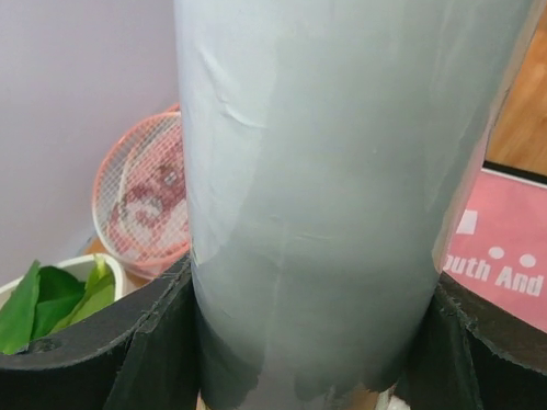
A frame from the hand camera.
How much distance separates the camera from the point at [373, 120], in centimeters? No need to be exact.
6 cm.
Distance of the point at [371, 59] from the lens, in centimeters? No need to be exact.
6 cm.
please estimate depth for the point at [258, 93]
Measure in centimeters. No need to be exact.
7 cm.
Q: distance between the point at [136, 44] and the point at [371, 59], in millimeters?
649 mm.
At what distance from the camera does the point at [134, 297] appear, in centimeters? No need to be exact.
10 cm.
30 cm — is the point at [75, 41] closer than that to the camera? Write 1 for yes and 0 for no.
0
